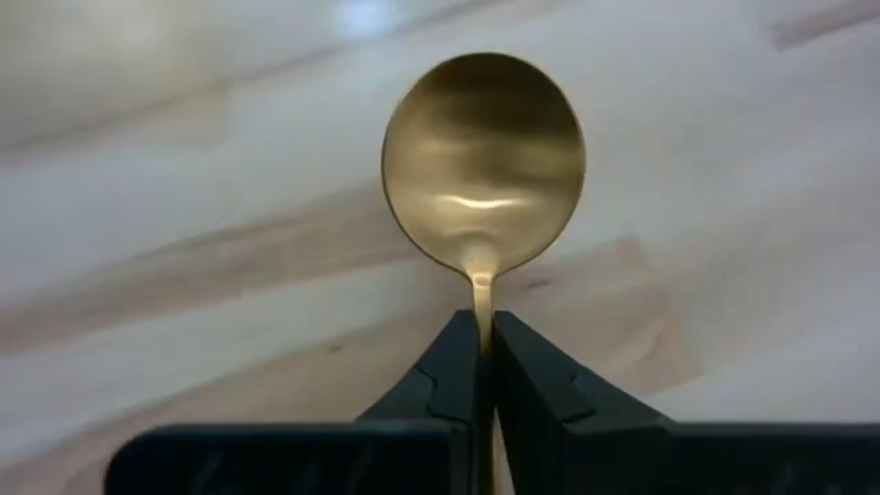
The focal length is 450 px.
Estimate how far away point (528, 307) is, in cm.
12.6
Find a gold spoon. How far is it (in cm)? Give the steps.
Position in the image: (483, 157)
Endpoints: (386, 138), (554, 239)
Apparent span = √((554 − 386)² + (239 − 138)²) = 196 px
Physical span ≈ 4.6 cm
Distance = focal length × physical span ÷ apparent span = 450 × 4.6 ÷ 196 = 10.6 cm
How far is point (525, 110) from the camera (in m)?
0.098
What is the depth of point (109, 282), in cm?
13.0
